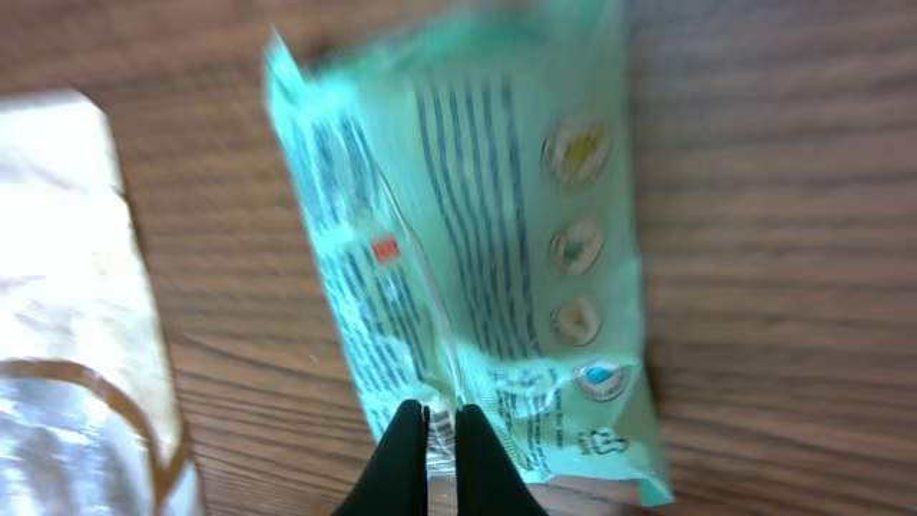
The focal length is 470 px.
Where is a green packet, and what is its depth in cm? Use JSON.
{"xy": [453, 135], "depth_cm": 11.0}
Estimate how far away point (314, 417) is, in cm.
15.4
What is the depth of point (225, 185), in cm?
13.4
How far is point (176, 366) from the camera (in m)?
0.160
